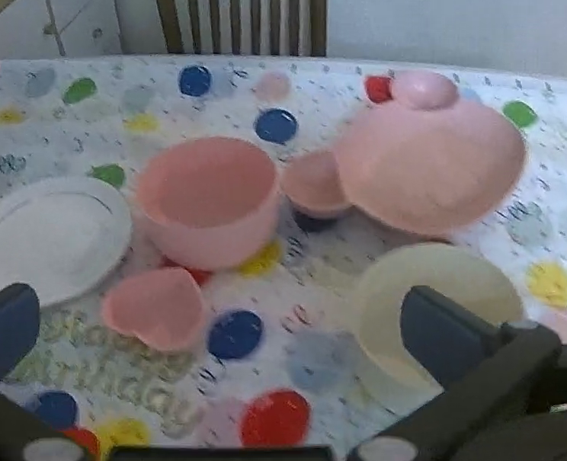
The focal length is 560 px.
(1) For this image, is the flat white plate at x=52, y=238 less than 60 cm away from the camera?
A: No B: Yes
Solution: B
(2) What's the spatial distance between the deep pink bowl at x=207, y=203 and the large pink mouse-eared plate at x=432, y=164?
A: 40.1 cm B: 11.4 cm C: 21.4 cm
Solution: C
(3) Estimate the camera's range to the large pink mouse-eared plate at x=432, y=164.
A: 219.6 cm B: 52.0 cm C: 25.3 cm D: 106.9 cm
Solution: B
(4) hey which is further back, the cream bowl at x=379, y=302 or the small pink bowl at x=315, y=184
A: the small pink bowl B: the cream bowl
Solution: A
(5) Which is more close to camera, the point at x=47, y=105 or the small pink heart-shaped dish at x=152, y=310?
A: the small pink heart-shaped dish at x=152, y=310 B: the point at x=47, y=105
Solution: A
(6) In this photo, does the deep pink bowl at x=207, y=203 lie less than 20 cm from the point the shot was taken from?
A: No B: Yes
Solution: A
